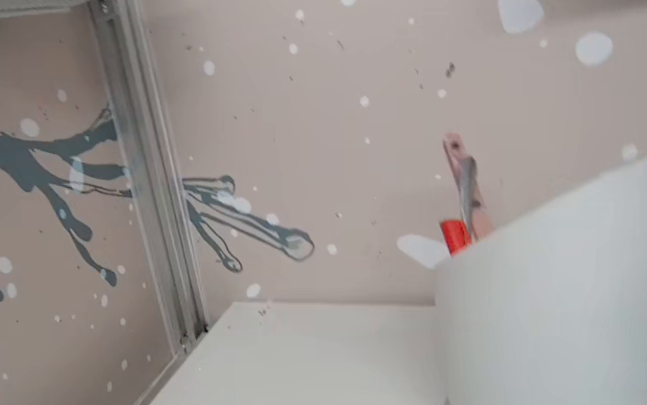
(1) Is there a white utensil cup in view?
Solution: Yes.
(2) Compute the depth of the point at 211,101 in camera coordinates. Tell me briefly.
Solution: I'd say 57.1 cm.
